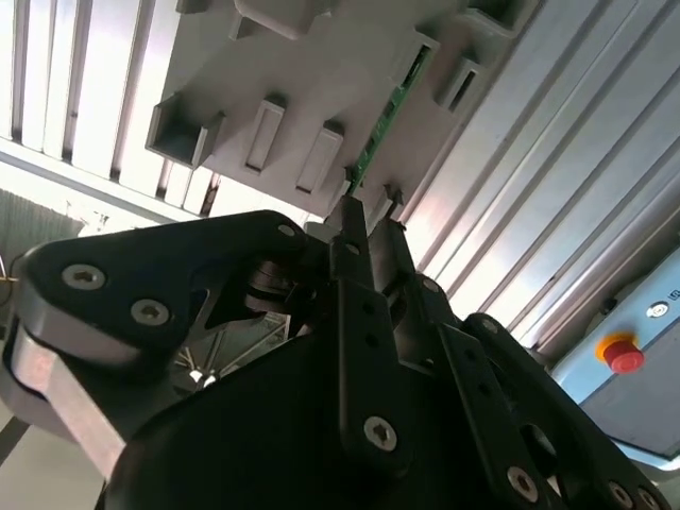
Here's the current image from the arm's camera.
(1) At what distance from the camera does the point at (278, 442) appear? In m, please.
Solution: 0.065
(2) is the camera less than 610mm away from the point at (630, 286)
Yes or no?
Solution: Yes.
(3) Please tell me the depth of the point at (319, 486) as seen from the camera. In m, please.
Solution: 0.061
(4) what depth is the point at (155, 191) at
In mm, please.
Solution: 362
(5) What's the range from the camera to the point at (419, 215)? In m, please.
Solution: 0.364
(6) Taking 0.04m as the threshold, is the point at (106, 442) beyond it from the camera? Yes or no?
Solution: Yes.
